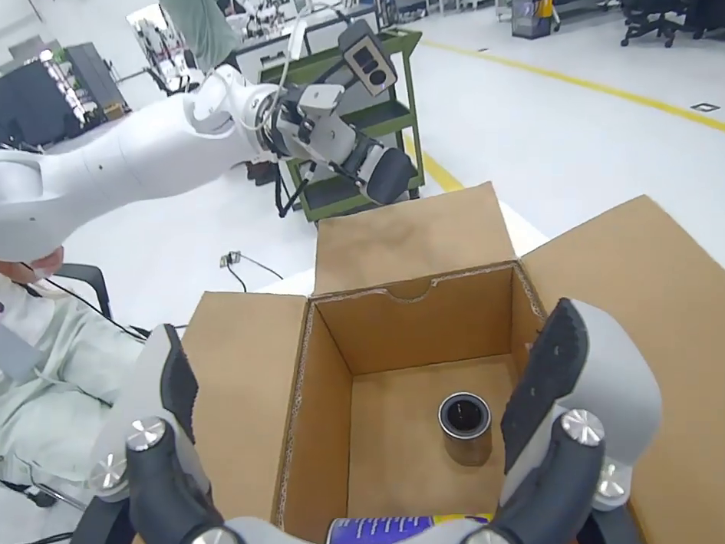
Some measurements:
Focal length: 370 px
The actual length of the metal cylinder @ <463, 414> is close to 7.9 cm.
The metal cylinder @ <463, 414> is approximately 4.7 cm in width.
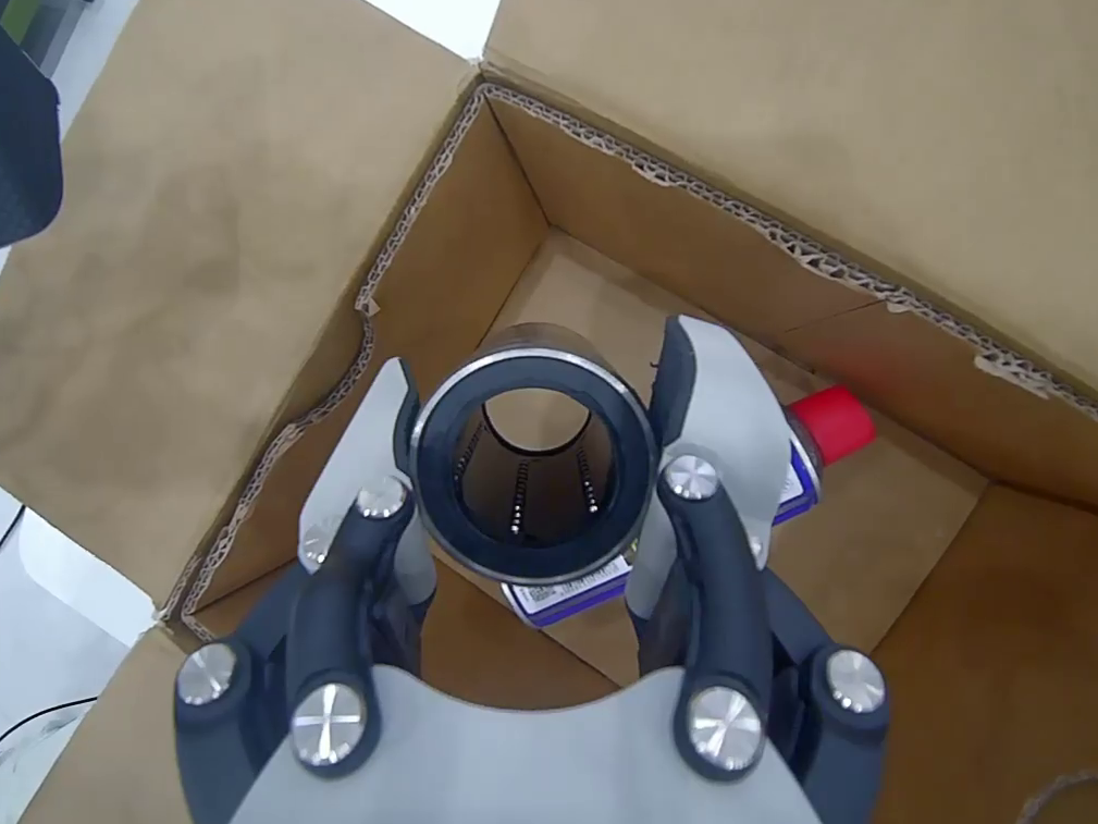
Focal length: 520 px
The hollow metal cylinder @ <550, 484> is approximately 4.6 cm in width.
